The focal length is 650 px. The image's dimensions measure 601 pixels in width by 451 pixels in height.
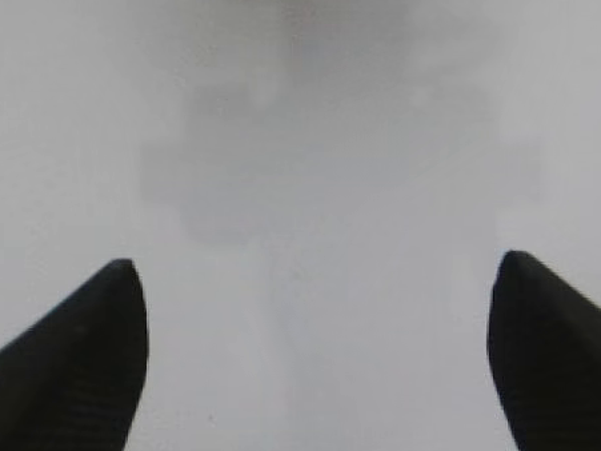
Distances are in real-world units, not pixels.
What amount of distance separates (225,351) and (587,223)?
137 mm

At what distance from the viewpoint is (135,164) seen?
0.242m

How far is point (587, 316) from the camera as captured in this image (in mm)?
92

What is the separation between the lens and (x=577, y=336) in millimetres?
87

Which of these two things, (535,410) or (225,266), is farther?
(225,266)

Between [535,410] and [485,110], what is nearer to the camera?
[535,410]

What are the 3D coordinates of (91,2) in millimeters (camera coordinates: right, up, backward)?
(-77, 82, -240)

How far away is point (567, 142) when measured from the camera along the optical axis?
0.230m

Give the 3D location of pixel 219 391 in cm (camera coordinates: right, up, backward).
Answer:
(-2.9, -5.9, -24.4)

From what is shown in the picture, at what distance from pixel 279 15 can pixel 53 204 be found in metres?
0.108

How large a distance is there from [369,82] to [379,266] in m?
0.067

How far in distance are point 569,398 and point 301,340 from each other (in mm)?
157

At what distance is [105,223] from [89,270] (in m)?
0.018

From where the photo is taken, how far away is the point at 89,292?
0.344ft

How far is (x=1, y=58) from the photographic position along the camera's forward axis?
9.59 inches

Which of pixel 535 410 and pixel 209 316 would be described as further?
pixel 209 316

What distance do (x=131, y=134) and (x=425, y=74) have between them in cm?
11.0

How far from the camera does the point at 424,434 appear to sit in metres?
0.240

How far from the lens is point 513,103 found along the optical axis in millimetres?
230

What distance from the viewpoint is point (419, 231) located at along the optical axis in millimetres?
235

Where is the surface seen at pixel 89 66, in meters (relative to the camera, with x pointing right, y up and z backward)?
(-0.077, 0.059, -0.241)
